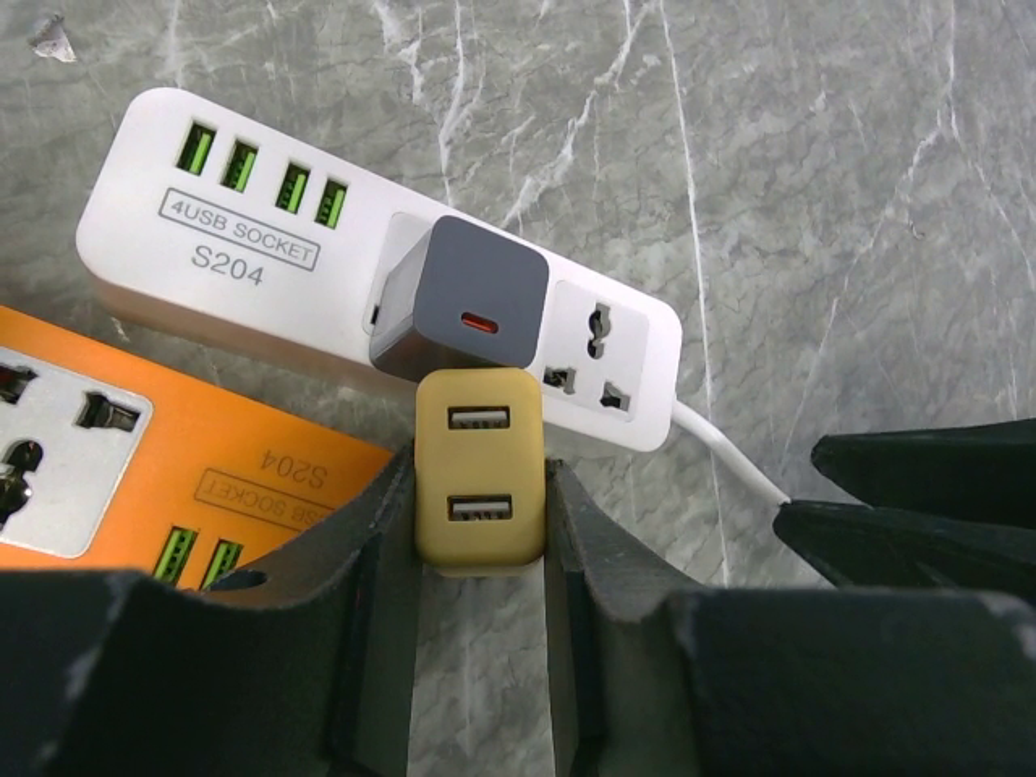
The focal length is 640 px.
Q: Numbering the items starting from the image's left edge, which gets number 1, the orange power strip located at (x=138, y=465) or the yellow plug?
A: The orange power strip.
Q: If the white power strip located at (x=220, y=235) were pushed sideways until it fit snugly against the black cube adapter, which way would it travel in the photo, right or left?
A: Right.
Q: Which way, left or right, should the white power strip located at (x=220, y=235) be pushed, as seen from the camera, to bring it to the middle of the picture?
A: Right.
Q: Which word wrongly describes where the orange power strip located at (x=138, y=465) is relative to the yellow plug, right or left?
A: Right.
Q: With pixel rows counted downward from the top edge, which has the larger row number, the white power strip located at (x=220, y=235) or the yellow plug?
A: The yellow plug.
